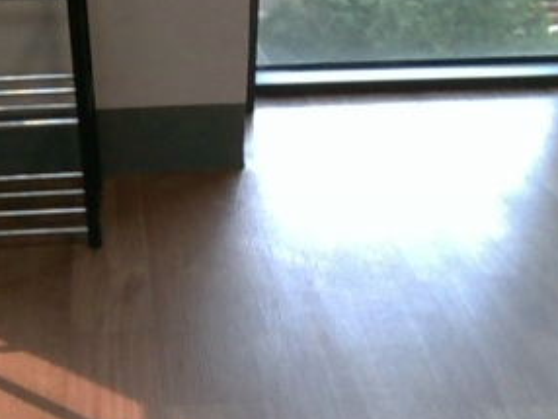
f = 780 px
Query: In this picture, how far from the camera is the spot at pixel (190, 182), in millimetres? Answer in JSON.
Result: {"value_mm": 1276}
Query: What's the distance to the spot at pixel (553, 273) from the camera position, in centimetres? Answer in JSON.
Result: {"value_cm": 110.0}
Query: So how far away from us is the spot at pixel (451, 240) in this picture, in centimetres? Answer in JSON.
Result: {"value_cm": 116.0}
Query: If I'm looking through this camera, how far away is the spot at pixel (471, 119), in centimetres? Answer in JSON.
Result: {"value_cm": 157.2}
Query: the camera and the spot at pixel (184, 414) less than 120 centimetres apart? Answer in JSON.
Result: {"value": true}
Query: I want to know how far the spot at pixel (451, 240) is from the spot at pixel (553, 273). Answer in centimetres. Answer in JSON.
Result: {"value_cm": 14.3}
